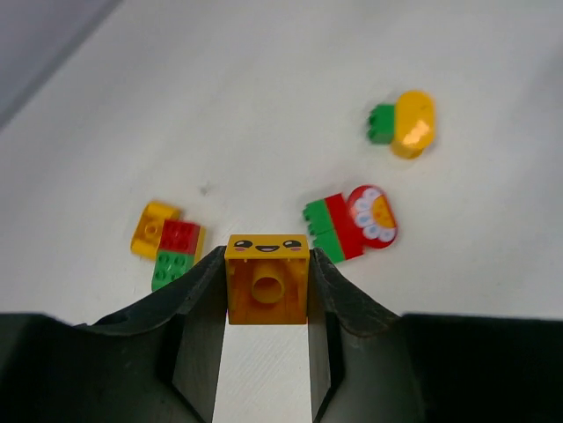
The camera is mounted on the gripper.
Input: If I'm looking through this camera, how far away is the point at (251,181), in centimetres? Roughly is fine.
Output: Roughly 38 cm.
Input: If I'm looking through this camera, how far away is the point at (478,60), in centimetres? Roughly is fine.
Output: Roughly 38 cm.
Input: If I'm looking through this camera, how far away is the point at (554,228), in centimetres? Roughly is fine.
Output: Roughly 34 cm.
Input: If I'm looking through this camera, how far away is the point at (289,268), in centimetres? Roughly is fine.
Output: Roughly 13 cm.
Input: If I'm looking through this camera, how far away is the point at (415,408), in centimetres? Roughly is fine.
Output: Roughly 4 cm.
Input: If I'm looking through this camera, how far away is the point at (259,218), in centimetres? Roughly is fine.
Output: Roughly 37 cm.
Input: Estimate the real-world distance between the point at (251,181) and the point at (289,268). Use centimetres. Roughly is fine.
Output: Close to 26 cm.
